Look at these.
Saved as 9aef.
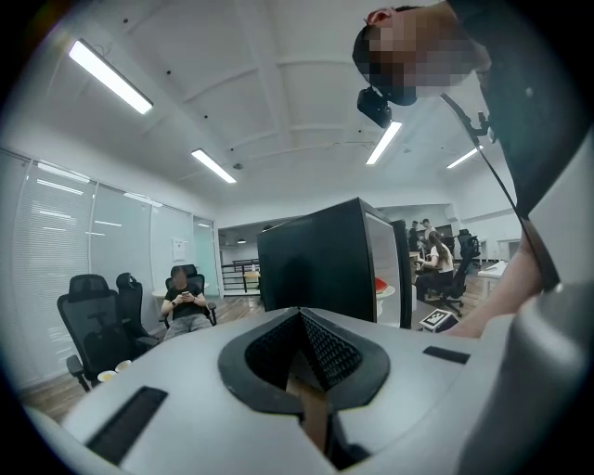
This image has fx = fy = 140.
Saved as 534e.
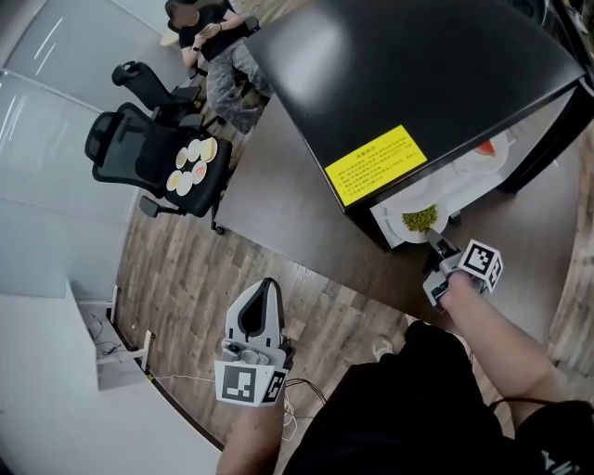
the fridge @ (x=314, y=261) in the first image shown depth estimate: 0.3 meters
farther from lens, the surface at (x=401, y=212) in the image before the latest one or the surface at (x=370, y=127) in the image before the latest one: the surface at (x=401, y=212) in the image before the latest one
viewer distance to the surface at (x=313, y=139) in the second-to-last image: 3.0 meters
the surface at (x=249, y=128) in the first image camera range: 2.4 meters
